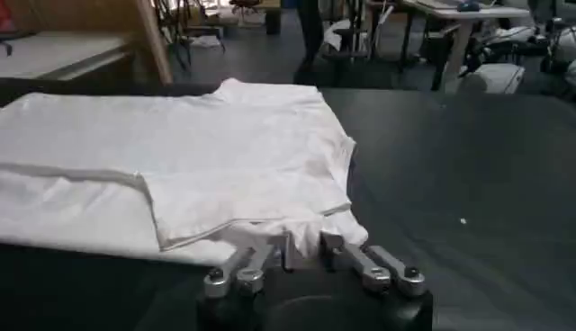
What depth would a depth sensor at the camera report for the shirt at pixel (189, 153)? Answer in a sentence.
The range from the camera to the shirt at pixel (189, 153) is 382 mm.
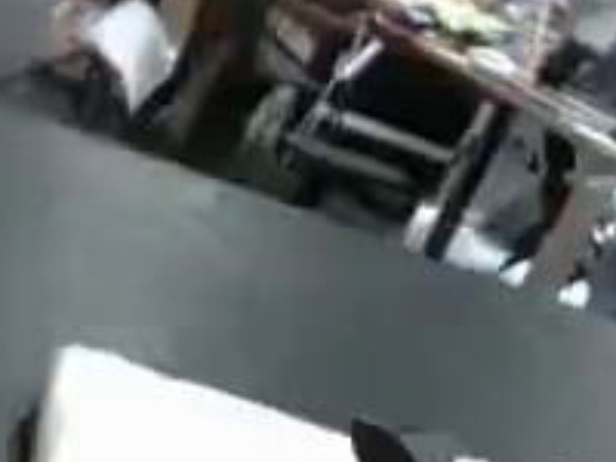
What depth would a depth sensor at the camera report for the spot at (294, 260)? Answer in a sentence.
The range from the camera to the spot at (294, 260) is 528 mm.
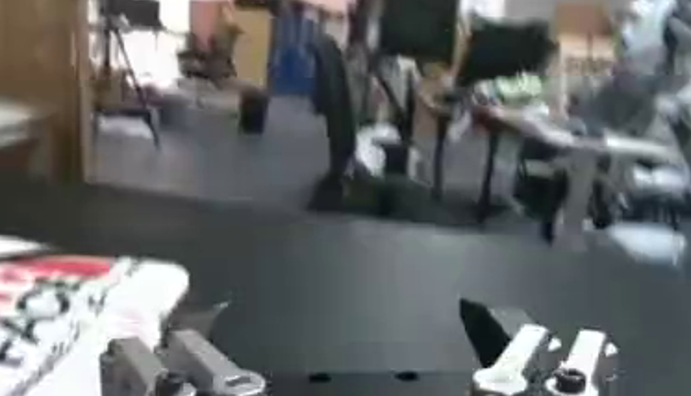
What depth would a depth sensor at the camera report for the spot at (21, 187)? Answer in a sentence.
The range from the camera to the spot at (21, 187) is 780 mm.
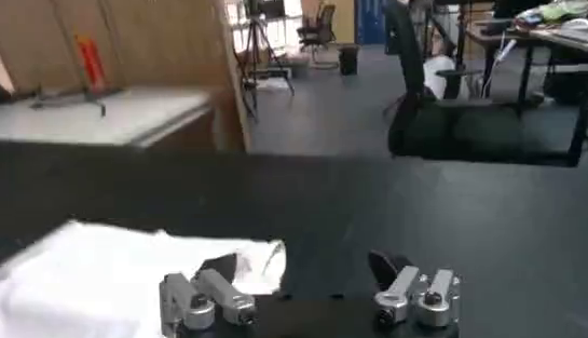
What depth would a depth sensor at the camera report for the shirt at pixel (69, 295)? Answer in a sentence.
The range from the camera to the shirt at pixel (69, 295) is 321 mm.
